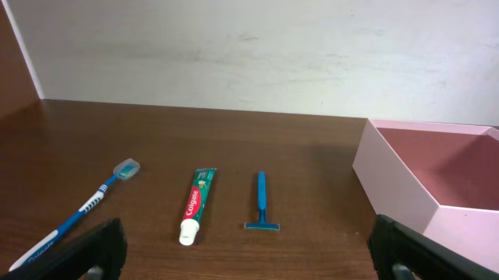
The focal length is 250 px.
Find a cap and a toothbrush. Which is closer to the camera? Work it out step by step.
Cap: at (189, 225), depth ≈ 28.4 cm
Toothbrush: at (125, 170), depth ≈ 37.8 cm
Depths: 28.4 < 37.8
Answer: cap
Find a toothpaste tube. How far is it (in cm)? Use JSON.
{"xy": [203, 175], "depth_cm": 37.6}
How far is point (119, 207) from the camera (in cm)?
32.9
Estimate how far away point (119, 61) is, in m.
0.580
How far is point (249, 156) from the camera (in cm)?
45.2
